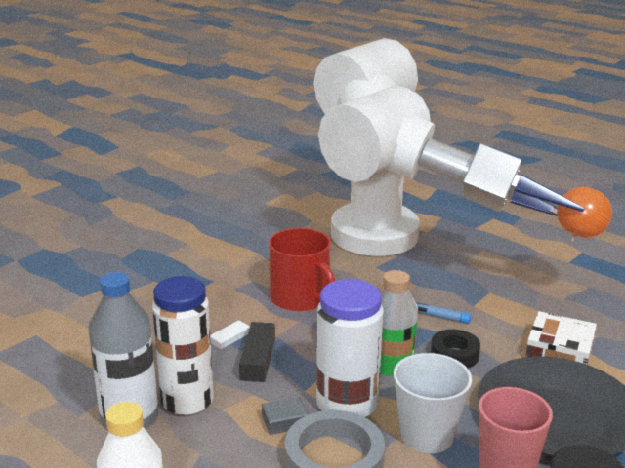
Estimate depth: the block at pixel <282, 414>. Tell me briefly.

About 0.953 m from the camera.

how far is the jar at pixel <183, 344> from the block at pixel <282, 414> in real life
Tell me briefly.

The distance is about 0.135 m.

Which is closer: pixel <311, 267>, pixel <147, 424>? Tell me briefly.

It's pixel <147, 424>.

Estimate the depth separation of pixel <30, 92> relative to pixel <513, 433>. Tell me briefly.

1.217 m.

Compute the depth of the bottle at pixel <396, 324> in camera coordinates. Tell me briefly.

The depth is 0.991 m.

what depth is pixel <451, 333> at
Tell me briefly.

Its depth is about 1.099 m.

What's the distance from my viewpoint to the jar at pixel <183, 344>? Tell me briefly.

0.929 m.

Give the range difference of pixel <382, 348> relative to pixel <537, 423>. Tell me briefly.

By about 0.162 m.

